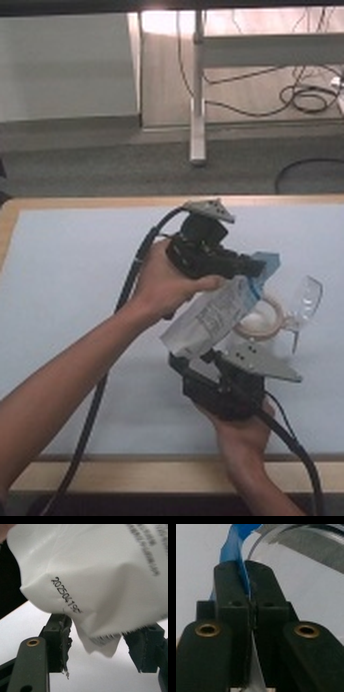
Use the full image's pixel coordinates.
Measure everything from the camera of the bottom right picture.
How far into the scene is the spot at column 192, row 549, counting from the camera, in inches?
It's about 13.8 in away.
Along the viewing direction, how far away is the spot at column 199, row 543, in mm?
Estimated at 359 mm.
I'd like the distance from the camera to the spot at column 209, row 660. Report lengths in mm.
Its depth is about 67 mm.
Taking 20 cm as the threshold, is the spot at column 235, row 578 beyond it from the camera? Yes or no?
no
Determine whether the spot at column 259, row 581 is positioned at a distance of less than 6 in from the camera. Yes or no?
yes
